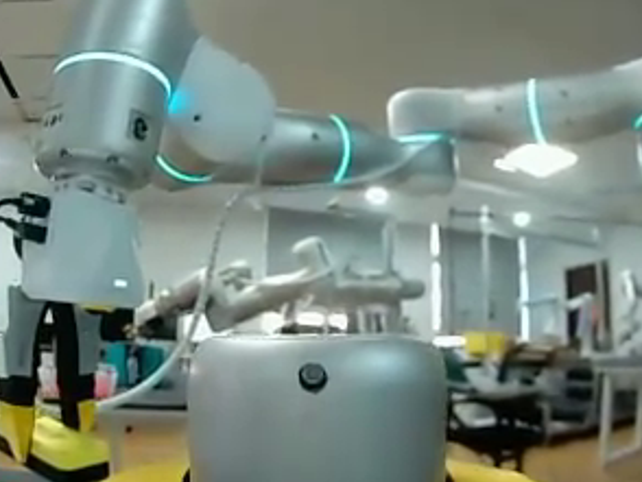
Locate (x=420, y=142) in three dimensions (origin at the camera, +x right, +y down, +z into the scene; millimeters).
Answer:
(142, -142, 645)

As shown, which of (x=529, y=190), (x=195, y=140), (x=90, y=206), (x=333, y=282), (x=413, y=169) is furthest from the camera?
(x=529, y=190)

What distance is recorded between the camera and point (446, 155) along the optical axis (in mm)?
656

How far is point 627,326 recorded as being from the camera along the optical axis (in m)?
3.177

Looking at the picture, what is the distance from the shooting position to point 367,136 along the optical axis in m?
0.597

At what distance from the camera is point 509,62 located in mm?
2677

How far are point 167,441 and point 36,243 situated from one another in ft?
11.045

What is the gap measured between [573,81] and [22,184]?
205.77 inches

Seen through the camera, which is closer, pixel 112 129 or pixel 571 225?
pixel 112 129

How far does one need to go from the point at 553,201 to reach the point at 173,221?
427.8cm

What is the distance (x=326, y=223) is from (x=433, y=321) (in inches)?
64.53

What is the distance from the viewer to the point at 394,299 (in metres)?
1.985

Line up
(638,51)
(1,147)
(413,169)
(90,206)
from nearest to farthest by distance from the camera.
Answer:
(90,206), (413,169), (638,51), (1,147)

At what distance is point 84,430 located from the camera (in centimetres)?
31.8

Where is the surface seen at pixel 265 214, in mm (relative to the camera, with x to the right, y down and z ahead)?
(-631, -299, 5238)

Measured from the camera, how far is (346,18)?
7.866ft

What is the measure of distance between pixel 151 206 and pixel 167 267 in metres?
0.698

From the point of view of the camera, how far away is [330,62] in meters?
2.852

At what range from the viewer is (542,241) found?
503.0 centimetres

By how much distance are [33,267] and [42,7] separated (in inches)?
102.89

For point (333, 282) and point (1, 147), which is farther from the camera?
point (1, 147)

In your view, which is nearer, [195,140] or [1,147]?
[195,140]

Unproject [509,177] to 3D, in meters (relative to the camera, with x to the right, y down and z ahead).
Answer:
(1.993, -0.690, 4.596)
